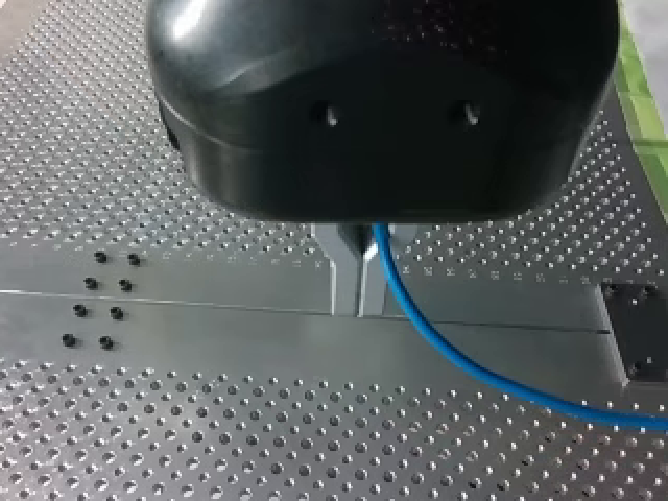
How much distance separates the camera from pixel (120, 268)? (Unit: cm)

56.2 cm.

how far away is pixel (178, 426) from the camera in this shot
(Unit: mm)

463 mm.

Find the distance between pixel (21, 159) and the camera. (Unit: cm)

65.2 cm.

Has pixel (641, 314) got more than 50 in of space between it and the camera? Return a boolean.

False

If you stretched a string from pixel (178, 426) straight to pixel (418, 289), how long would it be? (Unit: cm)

23.6 cm.

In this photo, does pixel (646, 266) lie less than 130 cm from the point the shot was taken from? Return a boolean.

True

